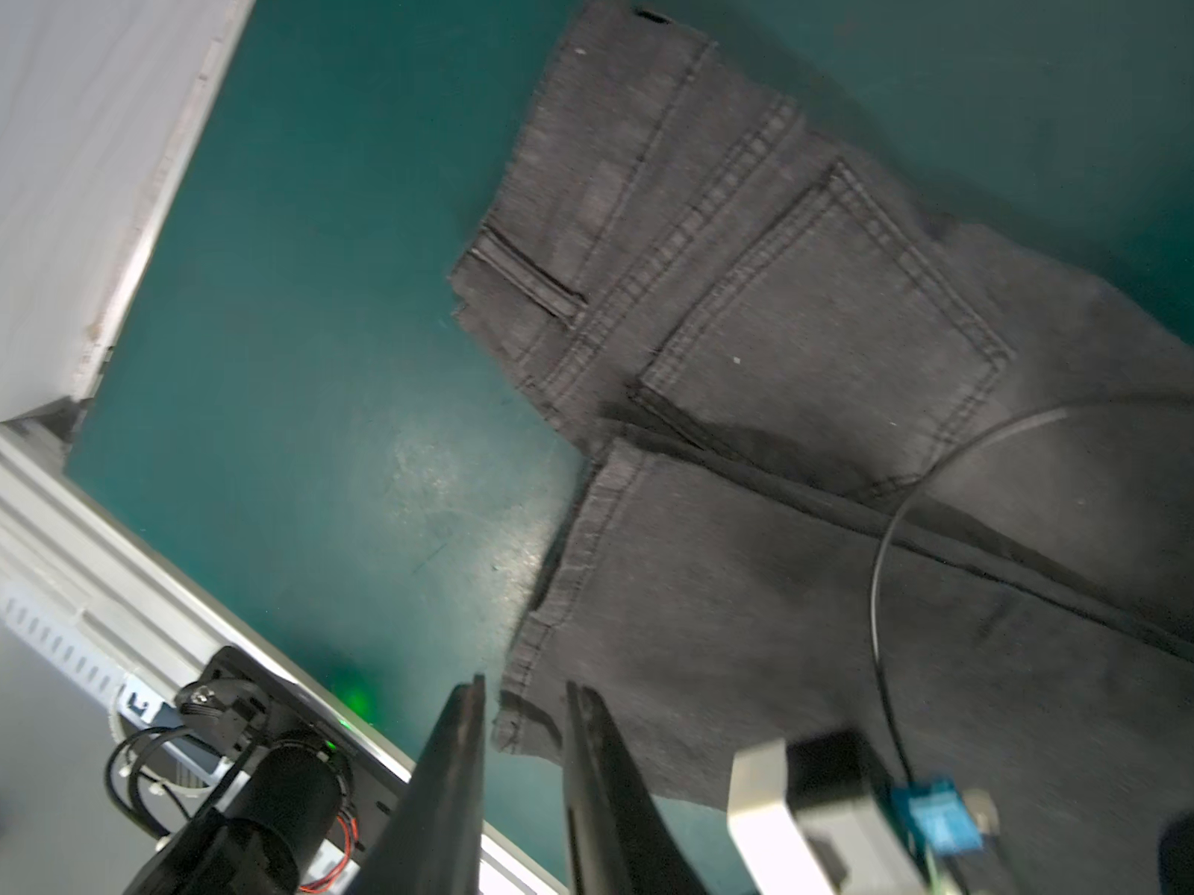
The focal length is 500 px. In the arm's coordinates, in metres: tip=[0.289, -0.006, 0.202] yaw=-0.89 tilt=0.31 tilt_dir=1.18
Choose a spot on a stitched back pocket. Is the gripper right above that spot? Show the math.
Stitched back pocket: pixel (827, 341)
Where the gripper would land: (584, 463)
Offset right in the image ≈ 0.116 m
Offset up in the image ≈ 0.063 m
Image right, in the arm's axes = (cos(yaw), sin(yaw)) = (cos(-0.89), sin(-0.89)) = (0.629, -0.777)
Image up, in the arm's axes = (-sin(yaw), cos(yaw)) = (0.777, 0.629)
Move = offset right × image right + offset up × image up = 0.116 × (0.629, -0.777) + 0.063 × (0.777, 0.629) = (0.122, -0.051) m
Goal = tip + move = (0.289, -0.006) + (0.122, -0.051) = (0.411, -0.057) m
Distance to move = √(0.122² + (-0.051)²) = 0.132 m
Lined up (within 0.02 m)? 0.132 ≥ 0.02, so no
